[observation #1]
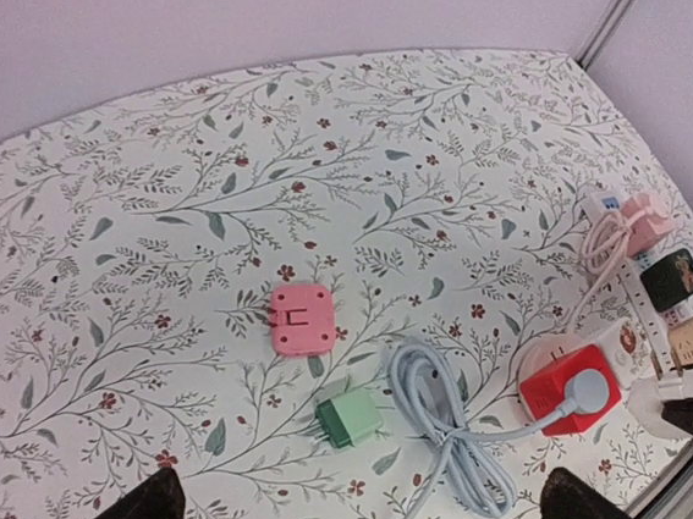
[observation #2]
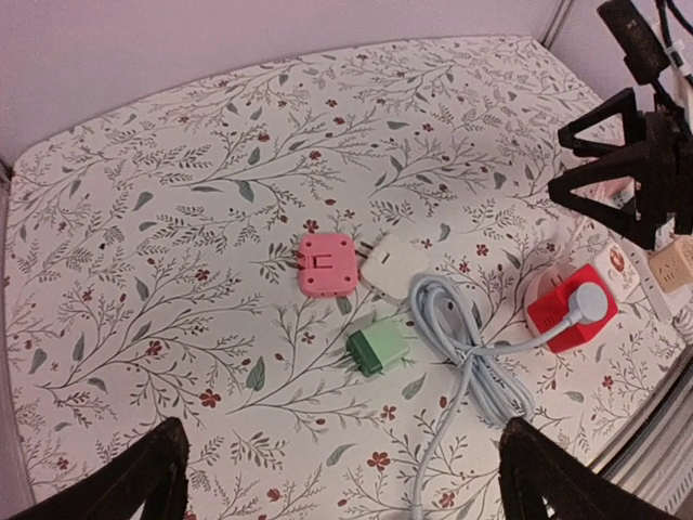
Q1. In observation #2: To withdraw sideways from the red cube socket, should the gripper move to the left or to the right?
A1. Left.

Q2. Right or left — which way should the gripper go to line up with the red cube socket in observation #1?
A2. Right.

